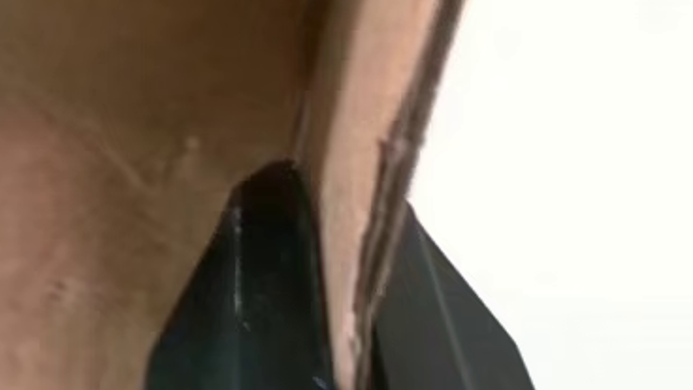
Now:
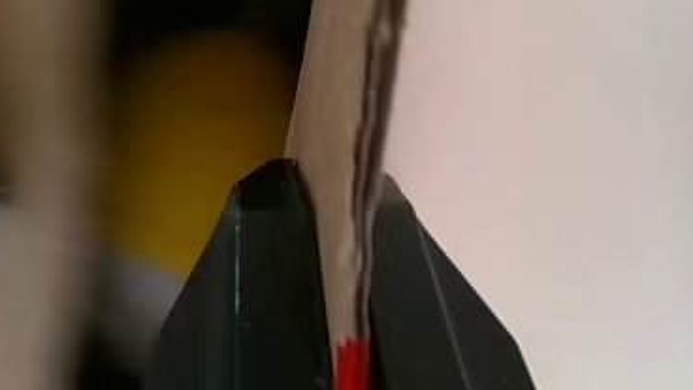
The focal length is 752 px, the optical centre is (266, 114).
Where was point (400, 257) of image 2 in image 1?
on the gripper
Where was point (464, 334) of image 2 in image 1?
on the gripper
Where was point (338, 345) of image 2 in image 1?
on the gripper
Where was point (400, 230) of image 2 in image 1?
on the gripper
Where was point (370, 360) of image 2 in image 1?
on the gripper
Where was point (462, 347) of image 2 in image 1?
on the gripper
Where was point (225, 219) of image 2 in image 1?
on the gripper
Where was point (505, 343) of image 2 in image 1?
on the gripper
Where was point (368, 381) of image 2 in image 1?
on the gripper
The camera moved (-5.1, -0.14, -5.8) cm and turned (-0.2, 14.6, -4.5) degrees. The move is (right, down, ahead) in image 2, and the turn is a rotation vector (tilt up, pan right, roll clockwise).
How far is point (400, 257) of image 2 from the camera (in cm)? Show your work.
Same point in image 1: it moves with the camera, so can't triangulate
Depth by eye ≈ 7.1 cm
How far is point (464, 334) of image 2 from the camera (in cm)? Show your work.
Same point in image 1: it moves with the camera, so can't triangulate
Depth by eye ≈ 6.6 cm
